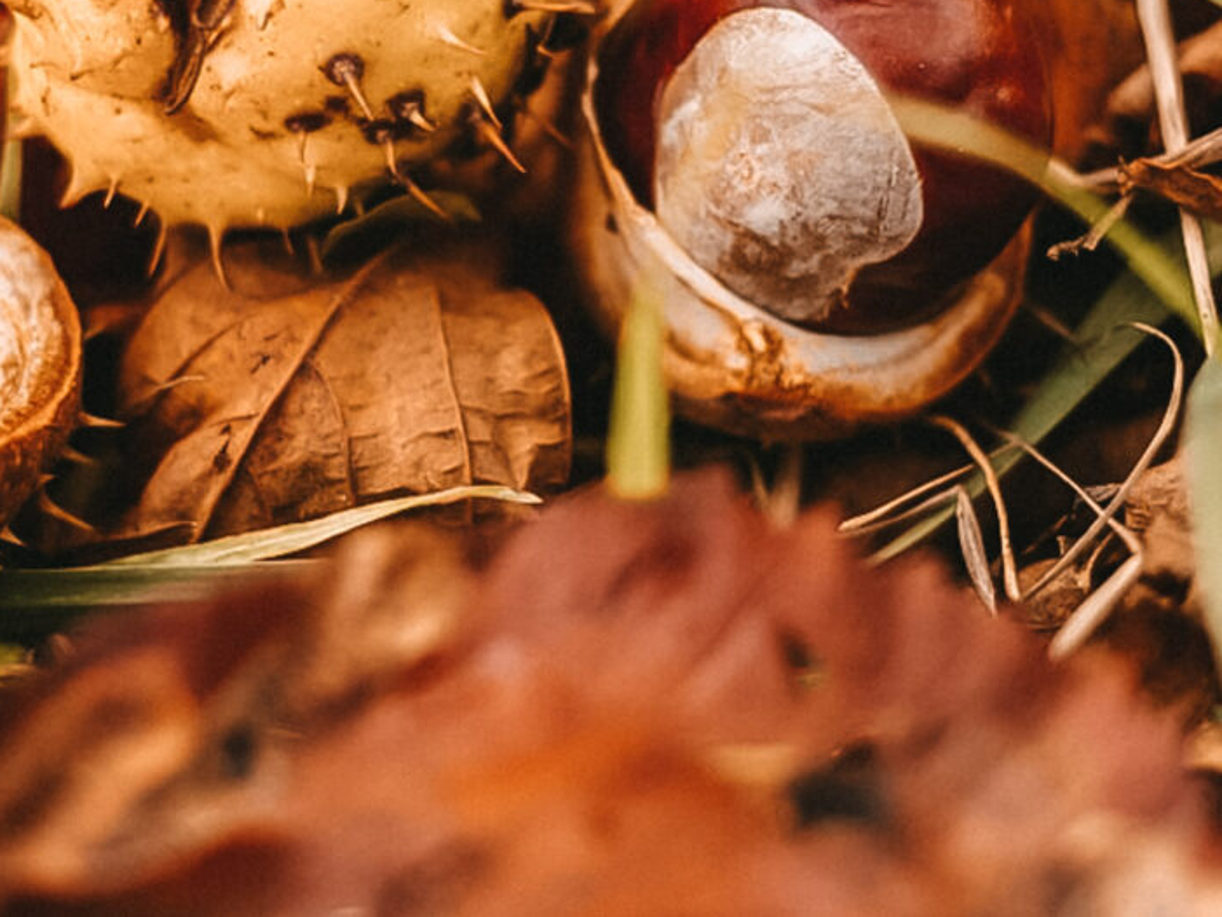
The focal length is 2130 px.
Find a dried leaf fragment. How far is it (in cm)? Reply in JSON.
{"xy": [335, 386], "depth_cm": 15.7}
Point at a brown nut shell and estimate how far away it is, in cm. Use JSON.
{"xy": [715, 319], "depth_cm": 15.8}
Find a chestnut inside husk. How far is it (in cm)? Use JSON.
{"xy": [889, 32], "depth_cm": 14.5}
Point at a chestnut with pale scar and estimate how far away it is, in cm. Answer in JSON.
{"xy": [806, 142], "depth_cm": 14.9}
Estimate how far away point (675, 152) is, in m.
0.157
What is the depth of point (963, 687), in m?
0.107
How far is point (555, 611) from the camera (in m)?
0.106
